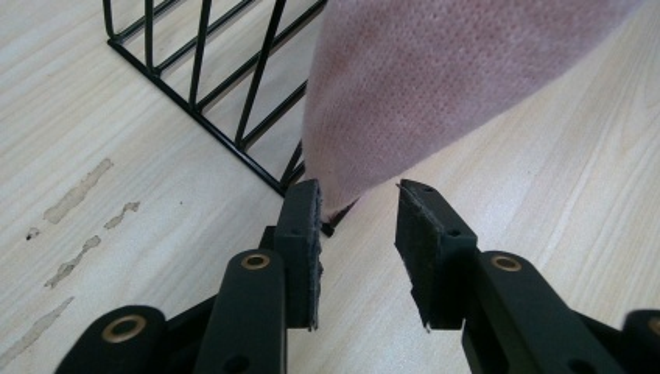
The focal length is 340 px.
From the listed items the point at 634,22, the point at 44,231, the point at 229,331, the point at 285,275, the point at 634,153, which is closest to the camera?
the point at 229,331

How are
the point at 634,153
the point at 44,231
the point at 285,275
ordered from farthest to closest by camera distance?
the point at 634,153
the point at 44,231
the point at 285,275

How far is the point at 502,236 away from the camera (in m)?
0.181

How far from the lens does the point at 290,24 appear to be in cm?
20.5

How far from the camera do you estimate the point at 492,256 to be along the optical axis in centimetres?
7.3

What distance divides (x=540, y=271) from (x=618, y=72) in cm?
15.2

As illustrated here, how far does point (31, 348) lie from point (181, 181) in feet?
0.303

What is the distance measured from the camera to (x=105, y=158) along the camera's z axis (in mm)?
169

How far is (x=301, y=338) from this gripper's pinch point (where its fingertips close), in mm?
82

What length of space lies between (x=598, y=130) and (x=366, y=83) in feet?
0.656

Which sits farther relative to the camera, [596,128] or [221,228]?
[596,128]

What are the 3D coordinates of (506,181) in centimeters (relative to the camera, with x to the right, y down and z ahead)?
(10.1, -0.3, 19.1)

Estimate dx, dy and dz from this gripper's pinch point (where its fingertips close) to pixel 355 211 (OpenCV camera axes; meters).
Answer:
(0.004, 0.006, 0.064)

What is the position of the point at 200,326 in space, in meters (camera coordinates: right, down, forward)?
(-0.025, 0.028, 0.066)

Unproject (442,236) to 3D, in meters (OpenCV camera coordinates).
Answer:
(0.025, 0.011, 0.075)

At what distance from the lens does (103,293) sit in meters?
0.152

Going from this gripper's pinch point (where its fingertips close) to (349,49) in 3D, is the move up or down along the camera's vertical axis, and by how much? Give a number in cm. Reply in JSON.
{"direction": "up", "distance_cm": 4.1}

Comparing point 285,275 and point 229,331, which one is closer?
point 229,331

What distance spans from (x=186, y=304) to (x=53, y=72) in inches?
5.65

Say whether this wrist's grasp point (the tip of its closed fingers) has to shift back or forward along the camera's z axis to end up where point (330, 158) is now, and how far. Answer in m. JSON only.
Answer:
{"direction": "back", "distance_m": 0.022}

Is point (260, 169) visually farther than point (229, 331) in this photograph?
Yes

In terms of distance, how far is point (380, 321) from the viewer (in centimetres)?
16.2

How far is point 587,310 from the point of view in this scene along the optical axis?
0.174 meters

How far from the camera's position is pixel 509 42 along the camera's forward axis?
2.49 inches

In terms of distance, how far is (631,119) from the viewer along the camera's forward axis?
0.212 m

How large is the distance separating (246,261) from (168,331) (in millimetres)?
19

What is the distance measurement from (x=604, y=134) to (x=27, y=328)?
1.053 ft
